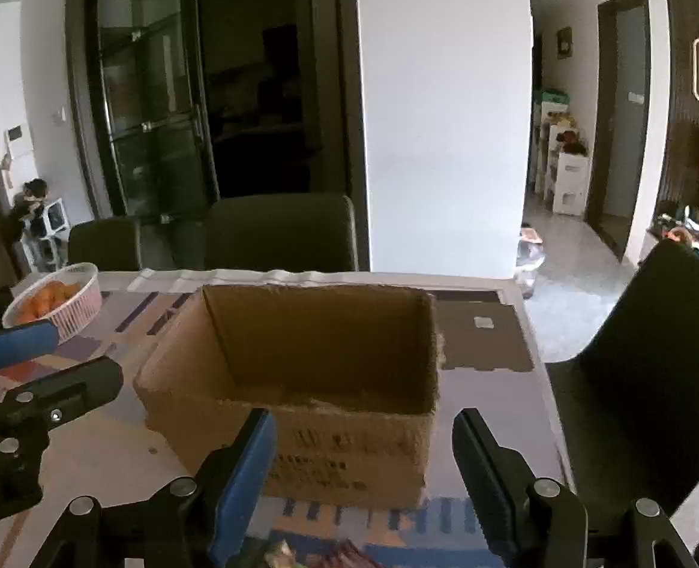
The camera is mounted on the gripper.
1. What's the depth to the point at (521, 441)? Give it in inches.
13.3 in.
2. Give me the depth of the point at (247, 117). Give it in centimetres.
154.1 cm.
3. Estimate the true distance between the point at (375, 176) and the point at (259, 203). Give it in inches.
25.5 in.
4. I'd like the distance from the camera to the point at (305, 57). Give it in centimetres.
138.2 cm.
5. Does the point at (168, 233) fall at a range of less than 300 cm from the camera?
Yes.
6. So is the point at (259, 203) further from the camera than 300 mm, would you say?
Yes.
